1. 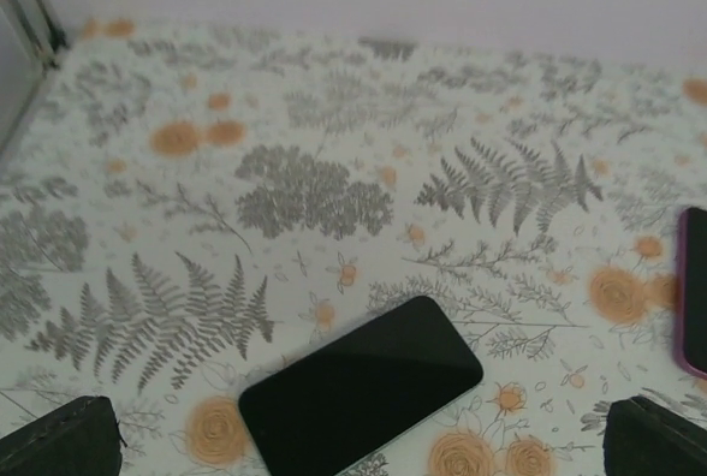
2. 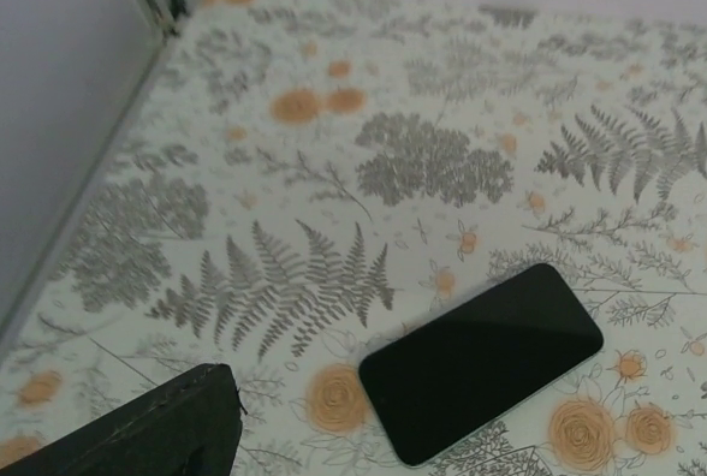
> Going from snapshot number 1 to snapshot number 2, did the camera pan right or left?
left
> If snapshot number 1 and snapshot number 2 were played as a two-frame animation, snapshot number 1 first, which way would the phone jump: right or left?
right
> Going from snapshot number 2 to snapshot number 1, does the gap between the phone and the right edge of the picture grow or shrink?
grow
